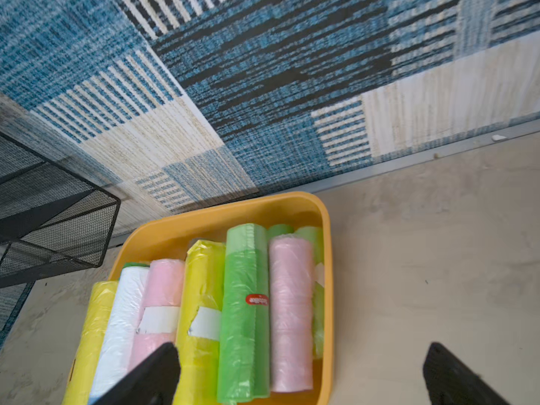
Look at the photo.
Is the green roll's width under 9 centimeters?
Options: No | Yes
Answer: Yes
So how far away from us is the green roll in this picture?
Options: 22.8 centimeters | 11.1 centimeters
Answer: 22.8 centimeters
